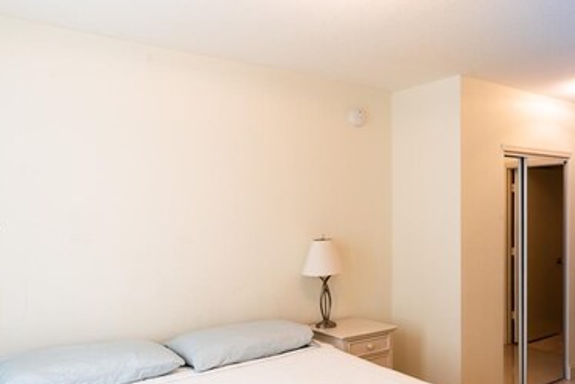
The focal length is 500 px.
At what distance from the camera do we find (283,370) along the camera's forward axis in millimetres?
2667

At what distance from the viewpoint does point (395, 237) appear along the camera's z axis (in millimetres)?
4207

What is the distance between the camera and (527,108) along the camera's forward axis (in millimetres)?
4177

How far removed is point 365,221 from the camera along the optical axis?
4.06 metres

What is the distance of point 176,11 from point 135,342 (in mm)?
1767

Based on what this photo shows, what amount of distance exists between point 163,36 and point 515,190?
3.07m

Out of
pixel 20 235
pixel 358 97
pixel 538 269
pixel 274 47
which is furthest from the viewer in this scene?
pixel 538 269

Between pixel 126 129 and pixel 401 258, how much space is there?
2.41m

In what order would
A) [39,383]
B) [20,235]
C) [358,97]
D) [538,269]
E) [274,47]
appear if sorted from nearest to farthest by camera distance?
[39,383] < [20,235] < [274,47] < [358,97] < [538,269]

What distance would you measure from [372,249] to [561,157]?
1.94m

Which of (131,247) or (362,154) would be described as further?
(362,154)

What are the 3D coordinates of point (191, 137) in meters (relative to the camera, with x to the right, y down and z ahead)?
(-0.61, -0.34, 3.21)

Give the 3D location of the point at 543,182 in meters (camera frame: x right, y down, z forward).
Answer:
(2.48, -0.08, 4.81)

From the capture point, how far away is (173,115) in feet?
10.3

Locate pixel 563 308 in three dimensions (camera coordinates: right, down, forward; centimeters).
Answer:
(259, 110, 455)

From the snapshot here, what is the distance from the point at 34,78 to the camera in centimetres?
272

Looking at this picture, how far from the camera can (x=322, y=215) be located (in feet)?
12.5

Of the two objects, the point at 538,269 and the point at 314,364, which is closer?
the point at 314,364

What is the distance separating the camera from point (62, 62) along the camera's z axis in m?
2.80

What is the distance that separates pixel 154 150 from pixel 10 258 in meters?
0.99

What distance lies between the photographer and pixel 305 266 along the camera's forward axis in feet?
11.7

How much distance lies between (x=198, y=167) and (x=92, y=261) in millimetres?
872
